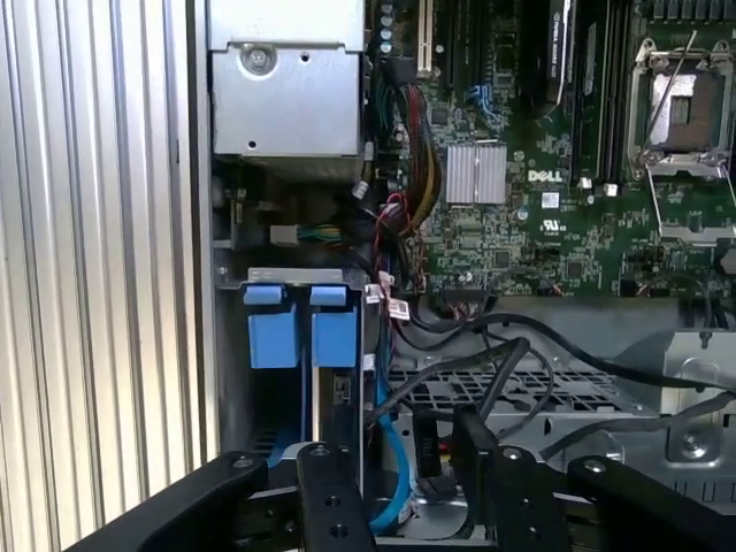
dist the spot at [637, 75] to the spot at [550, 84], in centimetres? 12 centimetres
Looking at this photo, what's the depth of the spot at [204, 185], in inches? 8 inches
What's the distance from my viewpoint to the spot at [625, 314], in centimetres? 37 centimetres
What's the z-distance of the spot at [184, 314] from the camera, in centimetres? 36 centimetres
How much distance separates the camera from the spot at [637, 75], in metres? 0.34 metres
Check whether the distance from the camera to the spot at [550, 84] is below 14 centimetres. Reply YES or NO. NO
